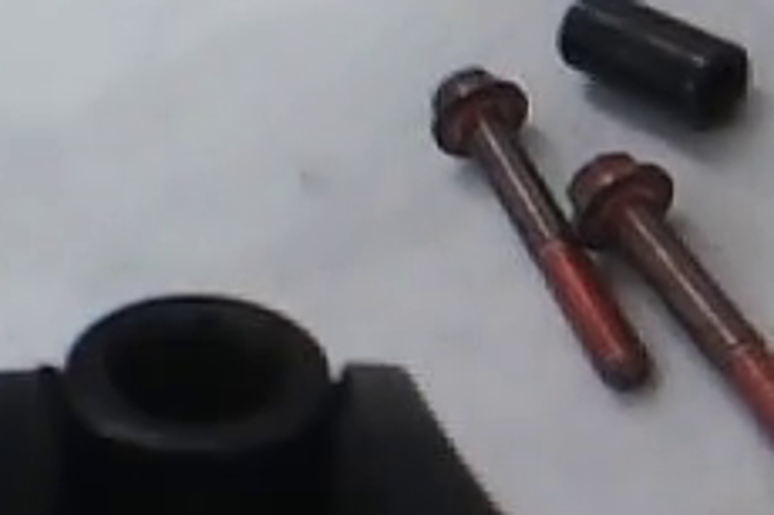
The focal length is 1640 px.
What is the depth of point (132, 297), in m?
0.369
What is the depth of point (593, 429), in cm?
29.4
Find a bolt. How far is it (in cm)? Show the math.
Position in the image: (482, 112)
Edge pixels: (452, 78), (652, 361)
Apparent size = sqrt((652 - 452)**2 + (361 - 78)**2) = 347 px
Real size ~ 7.0 cm
Distance from the camera = focal length * real size / apparent size = 1640 * 7.0 / 347 = 33.1 cm
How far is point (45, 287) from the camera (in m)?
0.385
